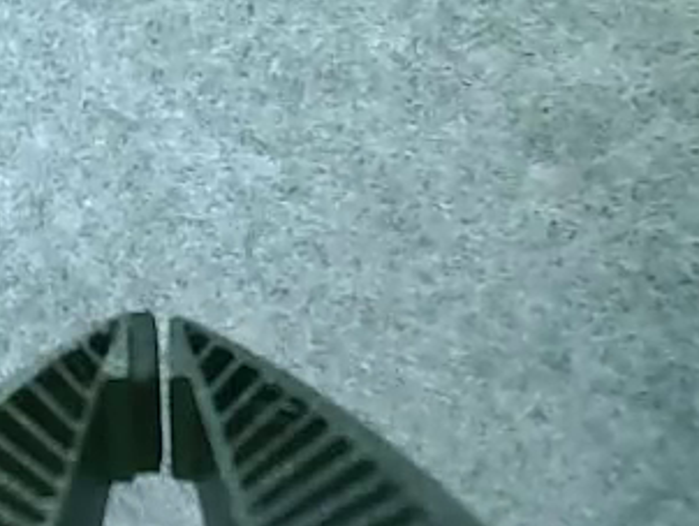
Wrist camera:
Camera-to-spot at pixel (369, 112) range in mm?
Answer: 258
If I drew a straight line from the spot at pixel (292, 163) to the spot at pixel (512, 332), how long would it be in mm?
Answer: 66
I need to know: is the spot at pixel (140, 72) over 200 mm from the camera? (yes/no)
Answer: Yes.
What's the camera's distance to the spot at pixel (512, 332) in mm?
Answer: 244
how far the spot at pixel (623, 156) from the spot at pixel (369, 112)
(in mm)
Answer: 59
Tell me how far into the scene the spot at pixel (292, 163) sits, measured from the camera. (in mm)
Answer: 260
